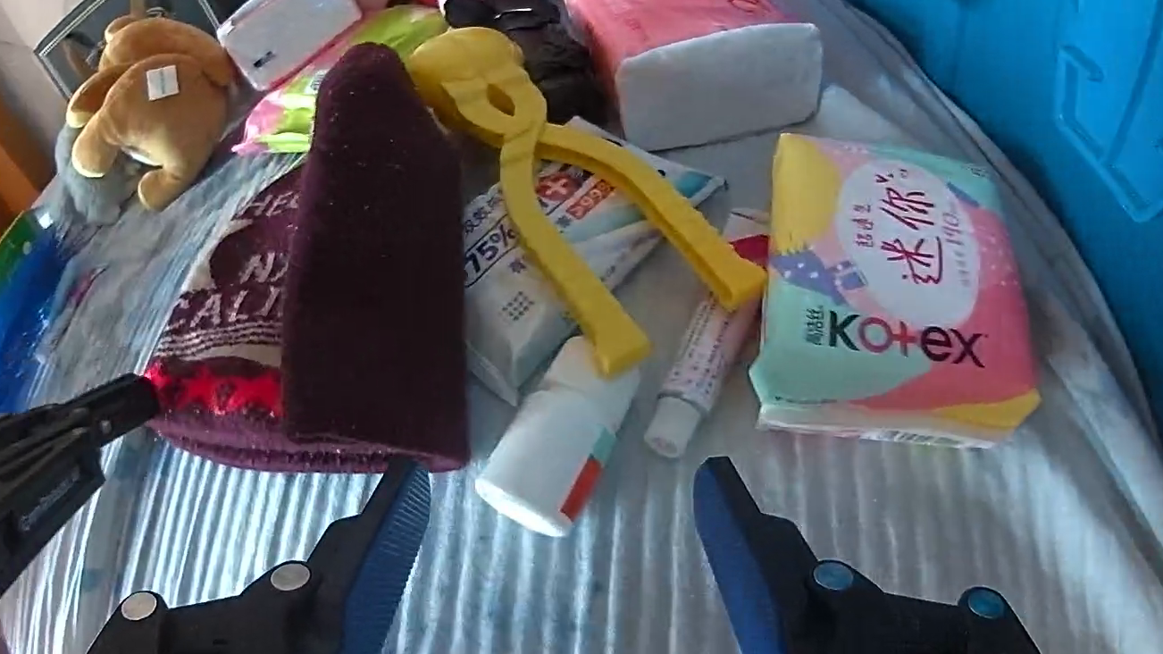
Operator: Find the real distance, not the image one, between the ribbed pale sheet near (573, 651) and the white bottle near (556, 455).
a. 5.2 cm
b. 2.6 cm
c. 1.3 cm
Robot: a
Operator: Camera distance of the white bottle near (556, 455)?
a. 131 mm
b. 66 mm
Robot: a
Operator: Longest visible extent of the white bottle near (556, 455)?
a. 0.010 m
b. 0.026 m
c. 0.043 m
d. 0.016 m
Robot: c
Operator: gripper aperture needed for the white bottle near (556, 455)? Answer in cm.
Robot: 2.5 cm
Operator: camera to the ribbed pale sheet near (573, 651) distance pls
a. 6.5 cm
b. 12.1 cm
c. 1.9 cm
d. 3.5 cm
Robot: b
